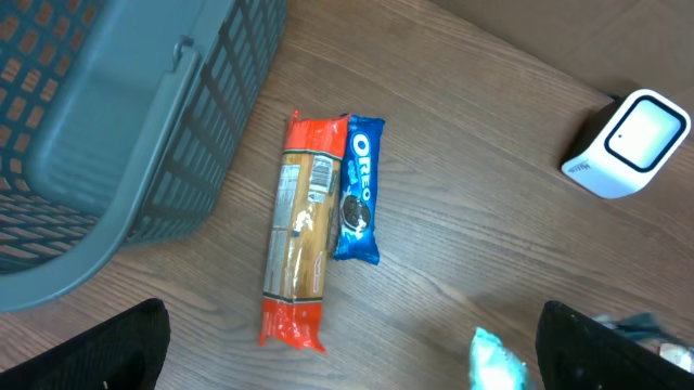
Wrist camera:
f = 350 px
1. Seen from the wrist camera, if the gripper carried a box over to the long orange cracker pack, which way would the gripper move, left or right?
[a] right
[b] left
b
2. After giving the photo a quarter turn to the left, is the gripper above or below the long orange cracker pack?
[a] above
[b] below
a
